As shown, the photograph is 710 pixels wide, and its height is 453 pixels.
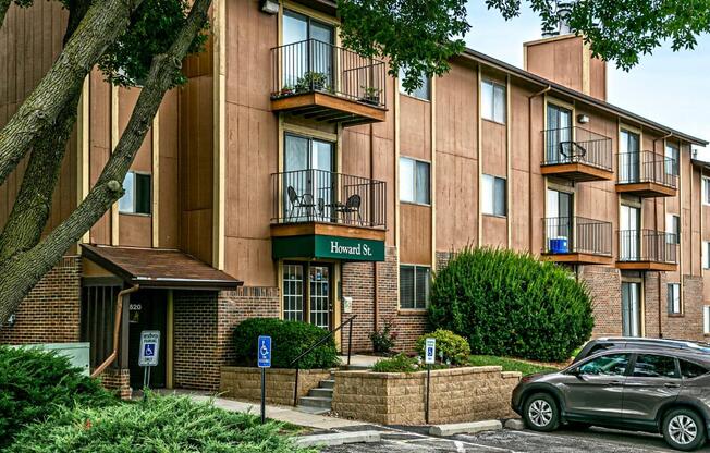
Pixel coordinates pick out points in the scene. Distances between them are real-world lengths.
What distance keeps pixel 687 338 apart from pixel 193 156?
87.3 feet

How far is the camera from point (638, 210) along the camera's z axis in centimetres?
3812

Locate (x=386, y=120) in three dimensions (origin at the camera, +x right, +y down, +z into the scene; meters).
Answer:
(0.81, -2.76, 25.47)

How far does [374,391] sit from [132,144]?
341 inches

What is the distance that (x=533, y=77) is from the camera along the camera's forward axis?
3111 cm

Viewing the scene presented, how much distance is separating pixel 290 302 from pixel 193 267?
10.1 feet

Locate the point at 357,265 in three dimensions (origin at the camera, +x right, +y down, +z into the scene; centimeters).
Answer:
(7, 96, 2434)

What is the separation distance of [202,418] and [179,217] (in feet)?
47.6

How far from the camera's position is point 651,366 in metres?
17.0

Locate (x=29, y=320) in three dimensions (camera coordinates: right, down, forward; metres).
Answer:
(-6.67, 1.93, 20.08)

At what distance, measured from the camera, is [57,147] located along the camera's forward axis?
11.4 m

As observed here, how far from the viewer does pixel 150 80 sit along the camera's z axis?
11000 millimetres

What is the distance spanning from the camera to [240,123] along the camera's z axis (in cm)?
2153

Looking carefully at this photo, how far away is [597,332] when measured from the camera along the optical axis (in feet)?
110

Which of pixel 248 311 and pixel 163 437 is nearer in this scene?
pixel 163 437

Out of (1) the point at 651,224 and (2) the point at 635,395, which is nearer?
(2) the point at 635,395

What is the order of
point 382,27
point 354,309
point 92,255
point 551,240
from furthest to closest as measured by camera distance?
1. point 551,240
2. point 354,309
3. point 92,255
4. point 382,27

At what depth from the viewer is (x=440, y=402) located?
1859 cm

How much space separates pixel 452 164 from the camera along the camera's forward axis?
27984 millimetres

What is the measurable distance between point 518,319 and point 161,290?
9.43 meters

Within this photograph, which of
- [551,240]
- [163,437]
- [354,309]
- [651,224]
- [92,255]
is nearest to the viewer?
[163,437]

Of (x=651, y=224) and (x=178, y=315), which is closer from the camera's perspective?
(x=178, y=315)

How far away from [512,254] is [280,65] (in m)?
8.60
